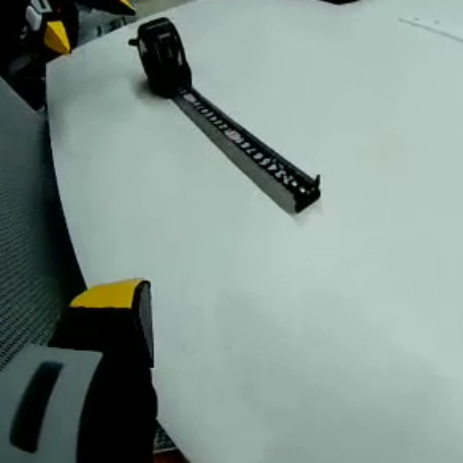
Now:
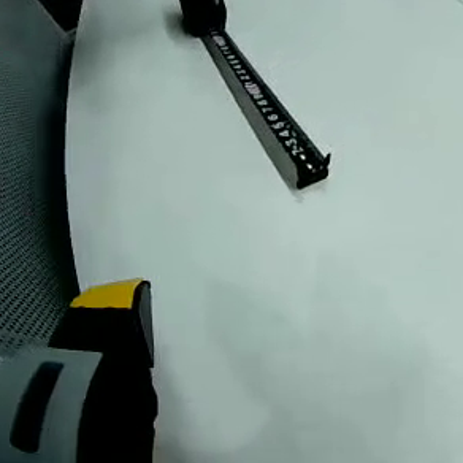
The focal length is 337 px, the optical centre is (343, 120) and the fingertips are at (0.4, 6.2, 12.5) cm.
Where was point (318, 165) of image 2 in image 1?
[310, 187]
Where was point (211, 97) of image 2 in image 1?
[193, 149]
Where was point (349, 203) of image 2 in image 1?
[344, 220]
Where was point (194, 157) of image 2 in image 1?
[192, 204]
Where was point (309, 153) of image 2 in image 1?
[300, 178]
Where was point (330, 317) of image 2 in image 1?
[336, 331]
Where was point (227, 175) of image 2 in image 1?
[221, 214]
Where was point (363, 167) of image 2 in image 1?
[349, 185]
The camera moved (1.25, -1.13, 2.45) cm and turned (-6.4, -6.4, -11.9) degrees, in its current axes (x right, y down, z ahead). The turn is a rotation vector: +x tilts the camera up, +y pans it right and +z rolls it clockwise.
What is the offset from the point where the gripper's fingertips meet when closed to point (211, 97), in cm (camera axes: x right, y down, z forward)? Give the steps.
Match in image 1: (193, 149)
Lens distortion: too large to triangulate
Depth by eye ≈ 27.5 cm
Right of the camera ≈ -11.4 cm
Down from the camera ≈ -2.0 cm
Offset = (right, down, depth) - fingertips = (-11.4, -2.0, 27.5) - (0.4, 6.2, 12.5) = (-11.8, -8.2, 15.0) cm
Between the fingers? no
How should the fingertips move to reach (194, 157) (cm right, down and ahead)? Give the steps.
Match in image 1: (192, 204)
Lens distortion: too large to triangulate
Depth by eye ≈ 22.8 cm
Right of the camera ≈ -10.9 cm
Down from the camera ≈ 2.7 cm
Offset = (right, down, depth) - fingertips = (-10.9, 2.7, 22.8) - (0.4, 6.2, 12.5) = (-11.3, -3.5, 10.3) cm
Between the fingers? no
